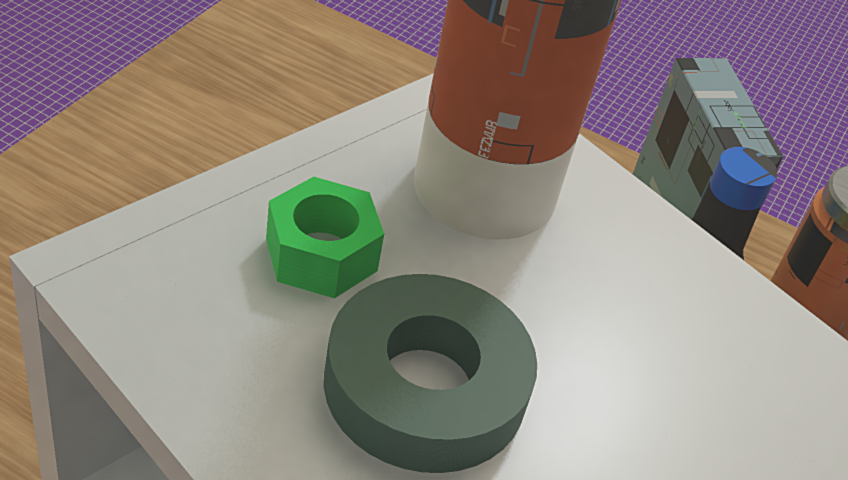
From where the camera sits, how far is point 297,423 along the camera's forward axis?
1.270 ft

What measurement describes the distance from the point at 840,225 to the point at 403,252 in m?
0.388

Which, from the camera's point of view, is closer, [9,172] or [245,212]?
[245,212]

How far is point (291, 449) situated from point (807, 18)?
263.9 centimetres

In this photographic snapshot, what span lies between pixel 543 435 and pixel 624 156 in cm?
59.1

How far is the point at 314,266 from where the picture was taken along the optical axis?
1.374ft

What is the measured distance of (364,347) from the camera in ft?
1.278

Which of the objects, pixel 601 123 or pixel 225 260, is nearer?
pixel 225 260

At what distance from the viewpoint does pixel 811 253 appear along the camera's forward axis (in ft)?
2.473

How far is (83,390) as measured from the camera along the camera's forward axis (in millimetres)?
469

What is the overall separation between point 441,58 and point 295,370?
12.5cm

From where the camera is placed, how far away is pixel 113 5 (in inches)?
94.39

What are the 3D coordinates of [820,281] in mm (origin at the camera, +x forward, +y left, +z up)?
(757, -257, -27)

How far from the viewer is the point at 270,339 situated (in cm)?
41.0

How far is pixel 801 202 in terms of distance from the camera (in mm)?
2283

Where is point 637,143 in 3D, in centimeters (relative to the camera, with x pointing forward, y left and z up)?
(233.6, -42.7, 19.3)

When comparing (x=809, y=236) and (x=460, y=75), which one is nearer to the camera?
(x=460, y=75)

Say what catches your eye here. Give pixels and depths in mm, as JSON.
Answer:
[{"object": "nut", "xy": [328, 217], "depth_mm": 445}]
